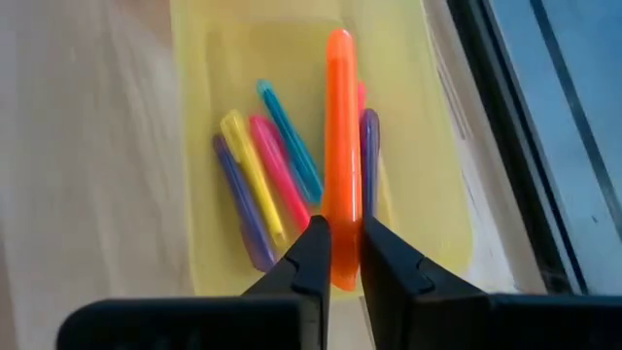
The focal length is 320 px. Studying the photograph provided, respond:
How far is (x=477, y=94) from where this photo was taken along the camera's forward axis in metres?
0.25

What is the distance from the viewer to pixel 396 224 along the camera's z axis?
211mm

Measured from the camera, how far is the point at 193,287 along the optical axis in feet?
0.60

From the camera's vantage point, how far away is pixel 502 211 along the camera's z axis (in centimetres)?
23.5

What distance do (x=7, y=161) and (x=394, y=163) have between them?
231mm

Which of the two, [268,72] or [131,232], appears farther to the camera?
[268,72]

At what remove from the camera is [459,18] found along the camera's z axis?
0.26m

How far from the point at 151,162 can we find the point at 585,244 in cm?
30.8

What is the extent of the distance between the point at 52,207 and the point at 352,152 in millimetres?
178

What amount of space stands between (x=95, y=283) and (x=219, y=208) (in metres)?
0.08

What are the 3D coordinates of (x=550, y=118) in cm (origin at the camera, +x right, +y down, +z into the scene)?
(18.4, -4.5, 24.7)

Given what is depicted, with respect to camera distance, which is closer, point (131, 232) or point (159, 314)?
point (159, 314)

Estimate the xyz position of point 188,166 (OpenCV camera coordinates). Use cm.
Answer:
(-8.0, -0.5, 19.5)

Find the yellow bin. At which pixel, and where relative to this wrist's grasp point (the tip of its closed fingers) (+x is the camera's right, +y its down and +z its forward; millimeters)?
(210,58), offset (-82, -97, 103)

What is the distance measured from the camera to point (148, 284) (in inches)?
6.99

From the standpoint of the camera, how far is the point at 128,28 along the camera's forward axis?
0.674 feet

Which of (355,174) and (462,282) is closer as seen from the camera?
(462,282)

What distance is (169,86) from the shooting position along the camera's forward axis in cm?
20.3

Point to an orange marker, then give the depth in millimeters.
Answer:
(339, 146), 102 millimeters
